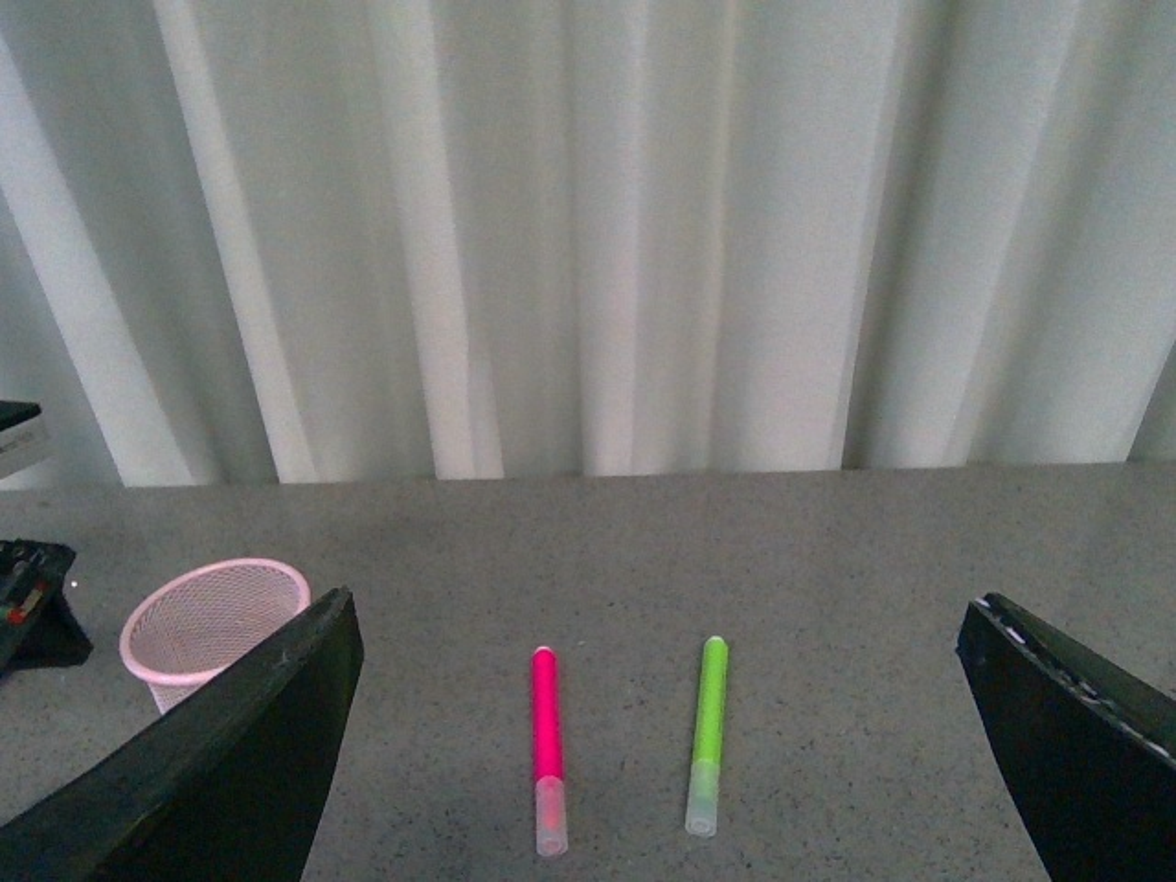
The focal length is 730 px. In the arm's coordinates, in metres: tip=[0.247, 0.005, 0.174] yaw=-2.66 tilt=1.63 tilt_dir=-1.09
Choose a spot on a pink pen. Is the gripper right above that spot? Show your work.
Pink pen: pixel (544, 669)
Spot straight below the gripper: below the image
Offset right in the image ≈ -0.045 m
Offset up in the image ≈ 0.268 m
Image right, in the arm's axes = (cos(yaw), sin(yaw)) = (cos(-2.66), sin(-2.66)) = (-0.886, -0.463)
Image up, in the arm's axes = (-sin(yaw), cos(yaw)) = (0.463, -0.886)
Move = offset right × image right + offset up × image up = -0.045 × (-0.886, -0.463) + 0.268 × (0.463, -0.886) = (0.164, -0.217) m
Goal = tip + move = (0.247, 0.005) + (0.164, -0.217) = (0.411, -0.212) m
Length of the move = √(0.164² + (-0.217)²) = 0.272 m
Lined up (within 0.02 m)? 0.272 ≥ 0.02, so no
